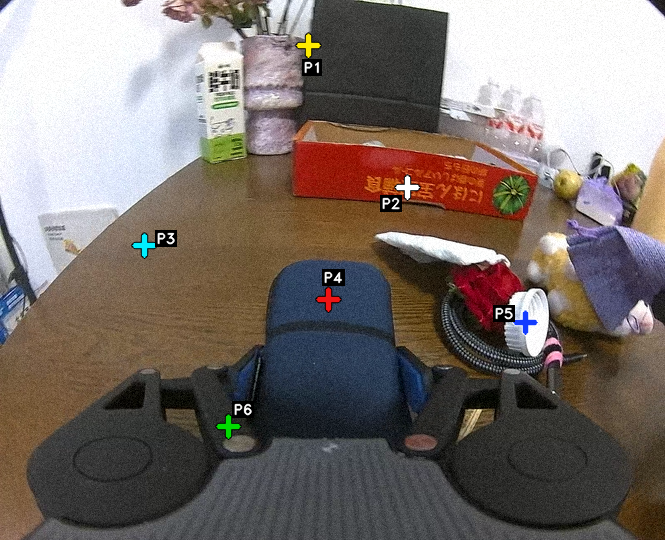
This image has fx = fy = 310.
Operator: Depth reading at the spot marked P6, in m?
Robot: The spot marked P6 sits 0.065 metres from the camera.
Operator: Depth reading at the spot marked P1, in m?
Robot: The spot marked P1 has a depth from the camera of 0.445 metres.
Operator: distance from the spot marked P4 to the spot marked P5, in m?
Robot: The segment joining the spot marked P4 and the spot marked P5 has a length of 0.111 metres.
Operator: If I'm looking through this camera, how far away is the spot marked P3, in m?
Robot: From the viewpoint of this photo, the spot marked P3 is 0.268 metres away.
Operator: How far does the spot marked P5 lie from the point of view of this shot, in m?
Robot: Seen from the camera, the spot marked P5 lies at a depth of 0.147 metres.
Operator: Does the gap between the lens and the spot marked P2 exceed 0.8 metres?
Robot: no
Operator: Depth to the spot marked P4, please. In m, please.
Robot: Judging by eye, the spot marked P4 is 0.154 metres from the camera.
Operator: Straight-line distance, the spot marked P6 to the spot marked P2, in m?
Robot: From the spot marked P6 to the spot marked P2 it is 0.347 metres.
